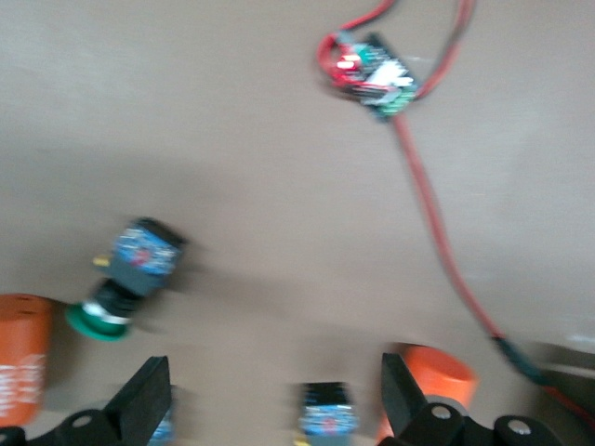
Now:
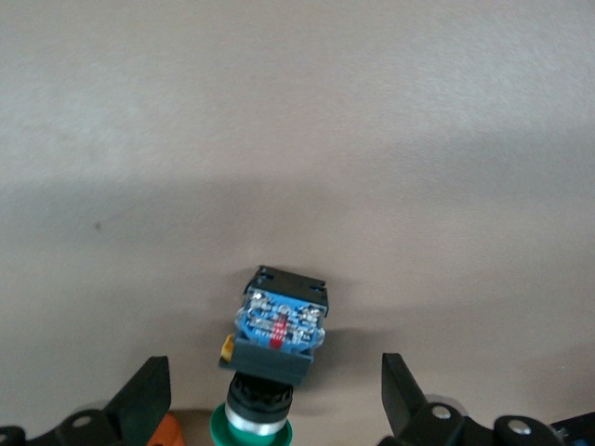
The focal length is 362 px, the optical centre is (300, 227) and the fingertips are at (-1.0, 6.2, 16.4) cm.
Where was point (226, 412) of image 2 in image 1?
[82, 305]
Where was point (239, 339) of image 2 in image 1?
[113, 254]
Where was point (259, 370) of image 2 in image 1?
[119, 278]
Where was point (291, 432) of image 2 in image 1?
[127, 330]
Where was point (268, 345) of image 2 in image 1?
[132, 263]
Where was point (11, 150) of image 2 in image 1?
out of view
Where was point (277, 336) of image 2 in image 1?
[140, 259]
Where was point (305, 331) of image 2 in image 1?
[162, 262]
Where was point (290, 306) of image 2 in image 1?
[157, 243]
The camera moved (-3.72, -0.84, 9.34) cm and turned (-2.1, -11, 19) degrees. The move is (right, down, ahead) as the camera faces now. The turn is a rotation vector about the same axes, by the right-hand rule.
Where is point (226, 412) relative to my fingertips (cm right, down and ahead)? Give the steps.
Match in image 1: (82, 305)
Lens distortion: small
Without the rotation = (82, 305) rotated by (2.1, 11, -19) degrees = (199, 335)
Parallax in y = 335 − 412 = -77 px
Pixels from centre = 335 − 227 = 108 px
Depth = (focal length × move down − pixels from centre × move ahead) ÷ parallax = (362 × (-0.84) − 108 × 9.34) ÷ (-77) = (-304.08 − 1008.72) ÷ (-77) = -1312.8 ÷ (-77) = 17.0 cm
Right of the camera = (x − centre x) × depth ÷ focal length = (226 − 300) × 17.0 ÷ 362 = -3.5 cm
Down from the camera = (y − centre y) × depth ÷ focal length = (412 − 227) × 17.0 ÷ 362 = 8.7 cm
From the fingertips = (right, down, depth) − fingertips = (-3.5, 8.7, 17.0) − (-1.0, 6.2, 16.4) = (-2.5, 2.5, 0.6) cm
Would closing now pinch that exact spot? no
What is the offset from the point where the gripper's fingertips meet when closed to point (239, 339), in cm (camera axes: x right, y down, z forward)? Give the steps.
Match in image 1: (113, 254)
Lens distortion: small
Without the rotation = (113, 254) rotated by (2.1, 11, -19) degrees = (208, 283)
Parallax in y = 283 − 339 = -56 px
Pixels from centre = 283 − 227 = 56 px
Depth = (focal length × move down − pixels from centre × move ahead) ÷ parallax = (362 × (-0.84) − 56 × 9.34) ÷ (-56) = (-304.08 − 523.04) ÷ (-56) = -827.12 ÷ (-56) = 14.8 cm
Right of the camera = (x − centre x) × depth ÷ focal length = (239 − 300) × 14.8 ÷ 362 = -2.5 cm
Down from the camera = (y − centre y) × depth ÷ focal length = (339 − 227) × 14.8 ÷ 362 = 4.6 cm
From the fingertips = (right, down, depth) − fingertips = (-2.5, 4.6, 14.8) − (-1.0, 6.2, 16.4) = (-1.5, -1.6, -1.6) cm
Would closing now pinch that exact spot? maybe
